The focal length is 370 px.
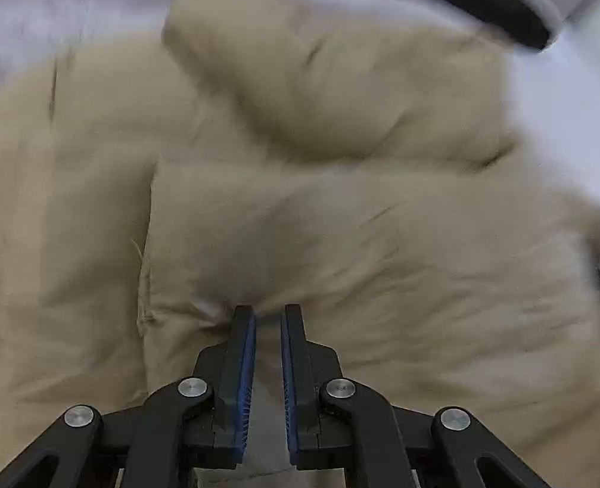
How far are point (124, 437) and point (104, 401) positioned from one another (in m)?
0.043

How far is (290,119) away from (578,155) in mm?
430

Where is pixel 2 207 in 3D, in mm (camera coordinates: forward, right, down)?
(96, -103, -11)

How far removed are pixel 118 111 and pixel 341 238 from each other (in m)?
0.107

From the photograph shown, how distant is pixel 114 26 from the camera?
0.608 ft

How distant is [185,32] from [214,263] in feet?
0.394

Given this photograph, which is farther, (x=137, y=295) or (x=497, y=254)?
(x=497, y=254)

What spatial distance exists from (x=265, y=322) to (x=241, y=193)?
4.8 centimetres

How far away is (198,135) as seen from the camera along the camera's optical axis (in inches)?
5.90

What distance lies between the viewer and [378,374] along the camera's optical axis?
13.7 centimetres

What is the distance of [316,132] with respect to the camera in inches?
6.71

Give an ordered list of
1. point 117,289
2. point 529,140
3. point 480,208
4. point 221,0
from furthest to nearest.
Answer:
1. point 529,140
2. point 480,208
3. point 221,0
4. point 117,289

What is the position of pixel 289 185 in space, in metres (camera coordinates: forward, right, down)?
(0.146, -0.004, -0.024)

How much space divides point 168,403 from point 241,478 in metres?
0.059

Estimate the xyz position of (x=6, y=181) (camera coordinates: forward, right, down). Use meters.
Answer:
(0.098, -0.103, -0.021)

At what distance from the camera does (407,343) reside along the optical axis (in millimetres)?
144

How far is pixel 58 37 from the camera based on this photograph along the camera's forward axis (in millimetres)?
166

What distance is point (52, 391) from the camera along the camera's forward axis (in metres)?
0.092

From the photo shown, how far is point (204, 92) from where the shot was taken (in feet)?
0.508

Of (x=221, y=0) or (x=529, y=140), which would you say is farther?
(x=529, y=140)

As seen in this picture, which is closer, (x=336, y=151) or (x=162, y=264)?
(x=162, y=264)

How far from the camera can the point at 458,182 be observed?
7.46 inches

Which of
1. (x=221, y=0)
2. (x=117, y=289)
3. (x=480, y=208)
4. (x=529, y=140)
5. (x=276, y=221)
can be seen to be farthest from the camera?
(x=529, y=140)
